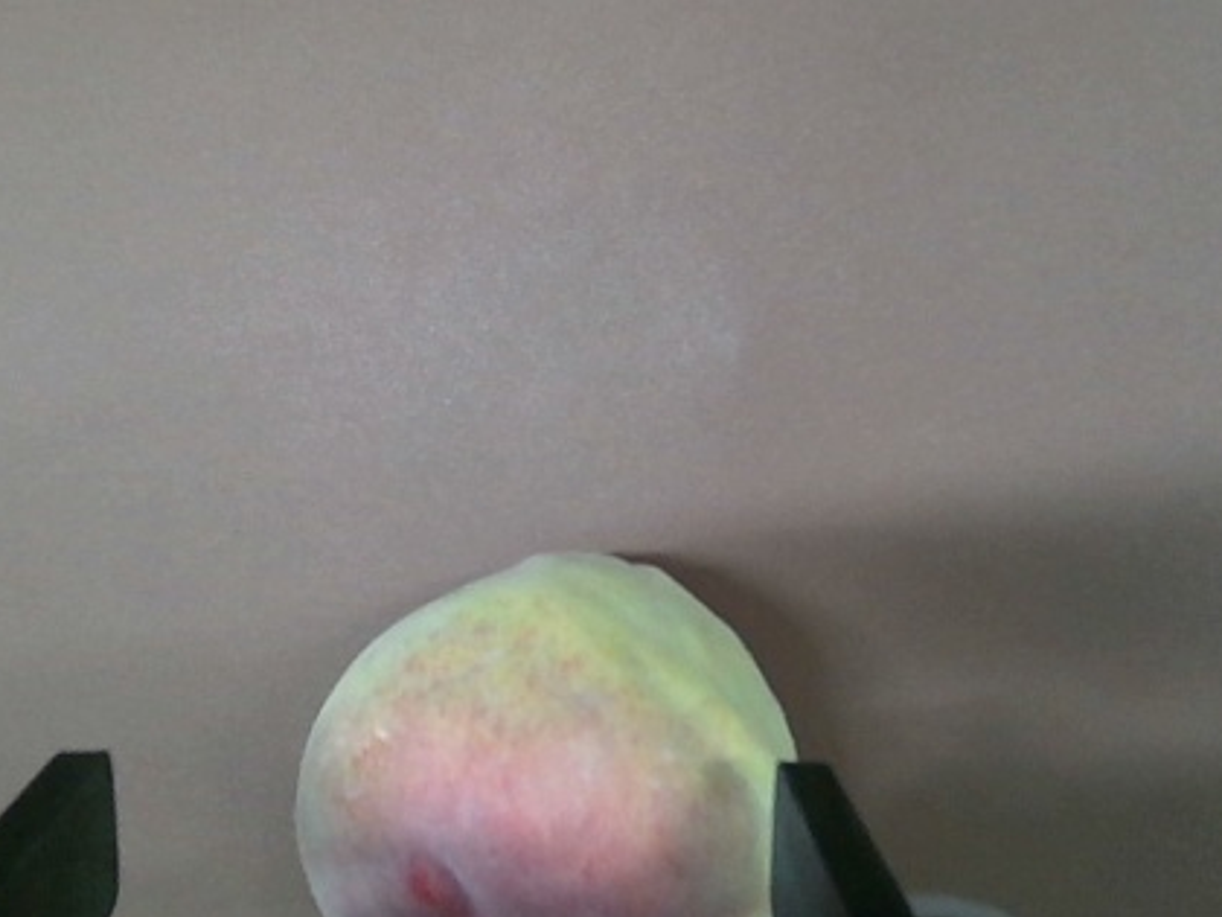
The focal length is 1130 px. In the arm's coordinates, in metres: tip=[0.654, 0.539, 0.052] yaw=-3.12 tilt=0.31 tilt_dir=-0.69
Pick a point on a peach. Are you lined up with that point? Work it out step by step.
Peach: at (536, 839)
Going straight down, the gripper lands at: (466, 773)
Error right in the image ≈ 0.011 m
Error up in the image ≈ -0.008 m
Image right, in the arm's axes = (cos(yaw), sin(yaw)) = (cos(-3.12), sin(-3.12)) = (-1.000, -0.022)
Image up, in the arm's axes = (-sin(yaw), cos(yaw)) = (0.022, -1.000)
Move = error right × image right + error up × image up = 0.011 × (-1.000, -0.022) + (-0.008) × (0.022, -1.000) = (-0.011, 0.008) m
Goal = tip + move = (0.654, 0.539) + (-0.011, 0.008) = (0.643, 0.547) m
Length of the move = √((-0.011)² + 0.008²) = 0.014 m
Lined up (within 0.02 m)? 0.014 < 0.02, so yes
